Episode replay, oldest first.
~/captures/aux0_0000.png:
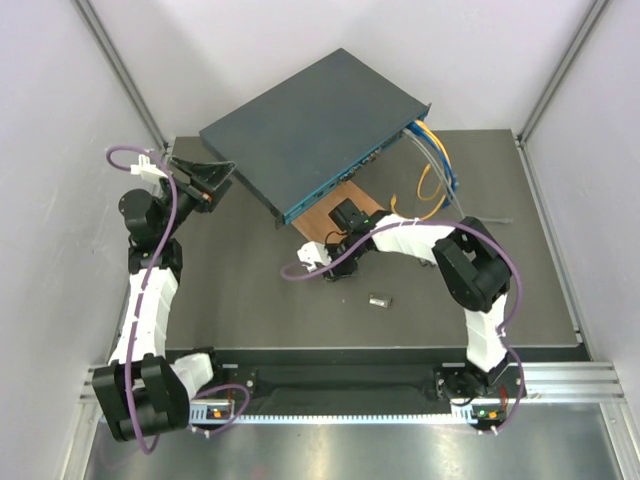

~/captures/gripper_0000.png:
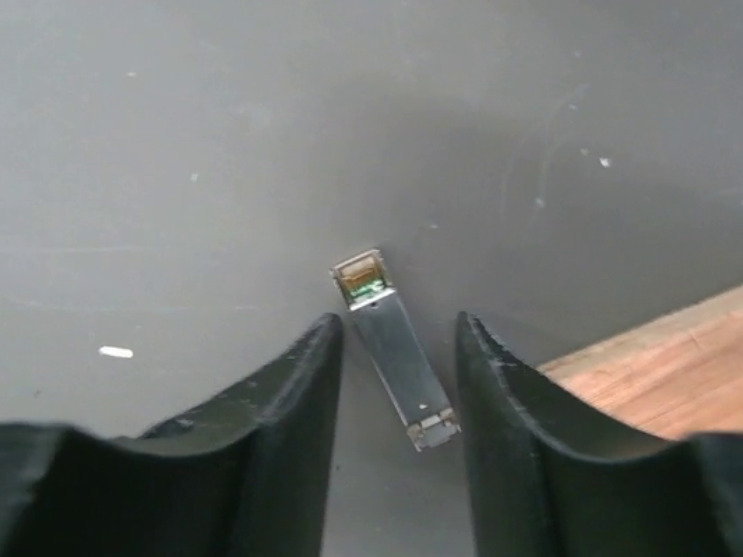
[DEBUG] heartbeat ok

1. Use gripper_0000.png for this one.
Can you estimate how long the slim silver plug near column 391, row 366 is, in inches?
2.4
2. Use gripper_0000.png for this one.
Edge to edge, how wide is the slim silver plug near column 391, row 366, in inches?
0.6
